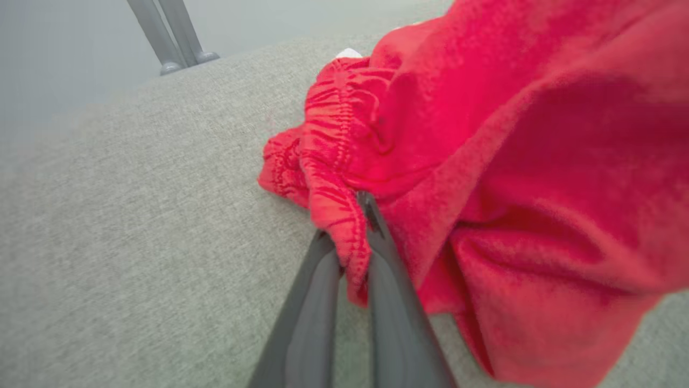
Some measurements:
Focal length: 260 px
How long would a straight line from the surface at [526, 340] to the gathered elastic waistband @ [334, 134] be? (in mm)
approximately 93 mm
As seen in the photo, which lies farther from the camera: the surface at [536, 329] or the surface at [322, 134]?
the surface at [322, 134]
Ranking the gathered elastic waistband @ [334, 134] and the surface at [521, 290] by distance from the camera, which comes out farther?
the gathered elastic waistband @ [334, 134]
